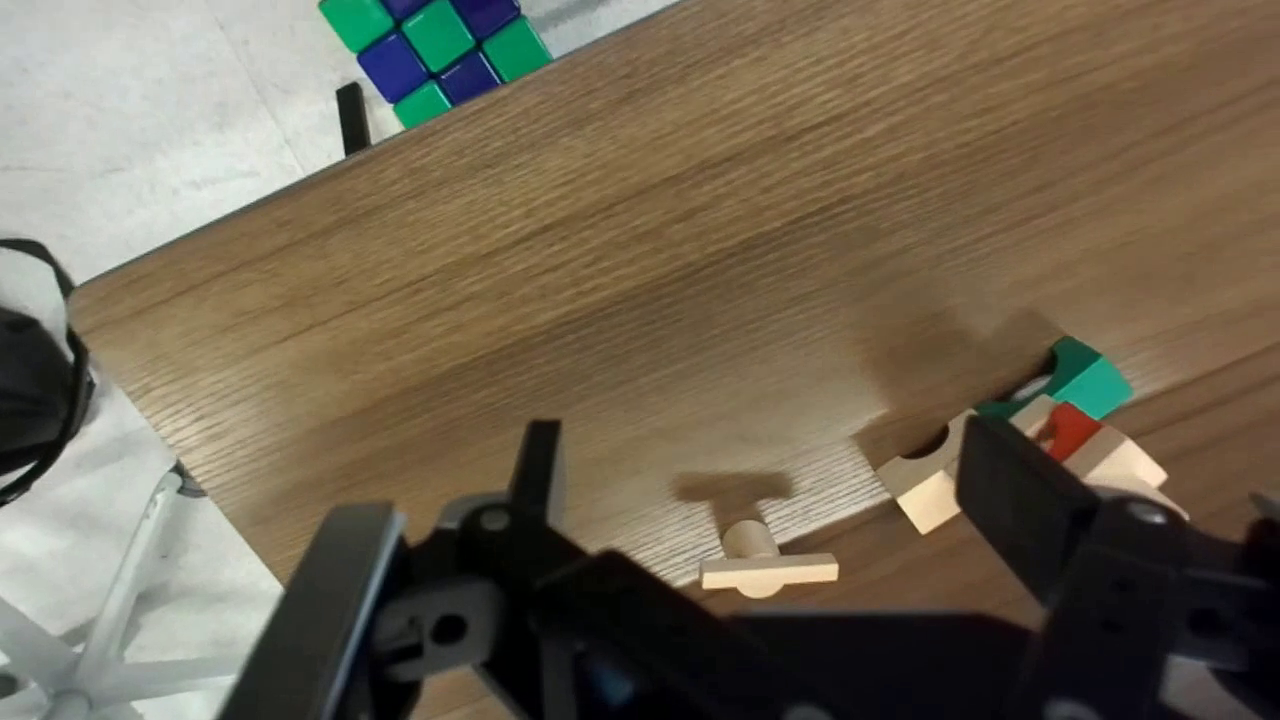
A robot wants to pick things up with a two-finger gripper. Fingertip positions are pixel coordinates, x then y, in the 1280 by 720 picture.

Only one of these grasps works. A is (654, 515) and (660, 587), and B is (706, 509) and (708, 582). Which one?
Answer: B

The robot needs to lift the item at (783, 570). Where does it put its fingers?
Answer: [[737, 603], [739, 500]]

